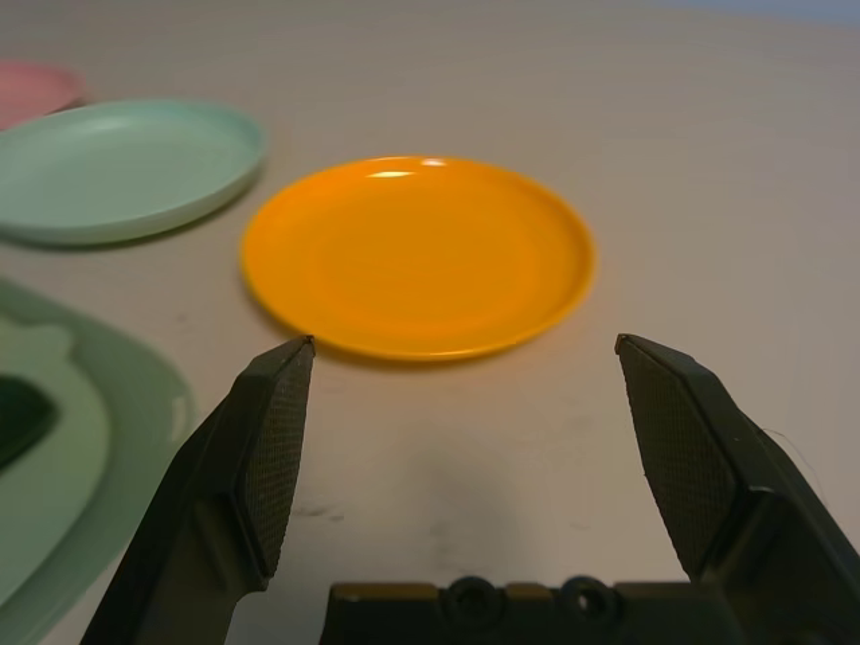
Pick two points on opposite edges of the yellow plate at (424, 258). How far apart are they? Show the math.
Physical size: about 18.9 cm
Opposite edges: (243, 258), (594, 258)
Size in the image = 594 - 243 = 351 px
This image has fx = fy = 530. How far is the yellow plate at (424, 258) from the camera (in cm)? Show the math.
Distance = focal length * physical size / size in the image = 530 * 18.9 / 351 = 28.5 cm
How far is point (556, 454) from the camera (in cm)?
21.8
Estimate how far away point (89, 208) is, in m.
0.336
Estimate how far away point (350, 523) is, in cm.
20.1
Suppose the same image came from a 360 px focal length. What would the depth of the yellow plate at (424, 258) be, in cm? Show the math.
Distance = focal length * physical size / size in the image = 360 * 18.9 / 351 = 19.4 cm
